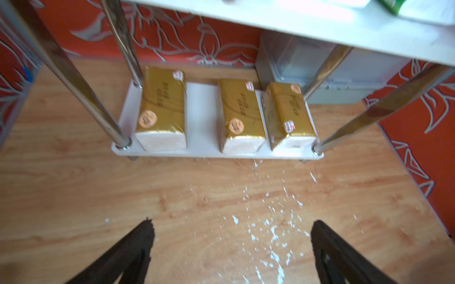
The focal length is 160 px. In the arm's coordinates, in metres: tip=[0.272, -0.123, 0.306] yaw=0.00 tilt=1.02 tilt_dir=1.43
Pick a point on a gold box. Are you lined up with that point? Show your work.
Gold box: pixel (160, 129)
Spot straight below the gripper: (199, 234)
Gap right in the image ≈ -0.090 m
Gap up in the image ≈ 0.149 m
Image right, in the arm's axes = (cos(yaw), sin(yaw)) = (cos(0.00), sin(0.00)) = (1.000, 0.000)
Image up, in the arm's axes = (-sin(yaw), cos(yaw)) = (0.000, 1.000)
Move = gap right * image right + gap up * image up = -0.090 * (1.000, 0.000) + 0.149 * (0.000, 1.000) = (-0.090, 0.149) m
New position = tip + move = (0.272, -0.123) + (-0.090, 0.149) = (0.182, 0.026) m
Distance to move = sqrt((-0.090)^2 + 0.149^2) = 0.174 m
Lined up (within 0.02 m)? 0.174 >= 0.02, so no
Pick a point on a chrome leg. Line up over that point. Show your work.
Chrome leg: pixel (124, 37)
Spot straight below the gripper: (199, 234)
Gap right in the image ≈ -0.179 m
Gap up in the image ≈ 0.301 m
Image right, in the arm's axes = (cos(yaw), sin(yaw)) = (cos(0.00), sin(0.00)) = (1.000, 0.000)
Image up, in the arm's axes = (-sin(yaw), cos(yaw)) = (0.000, 1.000)
Move = gap right * image right + gap up * image up = -0.179 * (1.000, 0.000) + 0.301 * (0.000, 1.000) = (-0.179, 0.301) m
New position = tip + move = (0.272, -0.123) + (-0.179, 0.301) = (0.093, 0.178) m
Distance to move = sqrt((-0.179)^2 + 0.301^2) = 0.350 m
Lined up to begin with (within 0.02 m)? 0.350 >= 0.02, so no
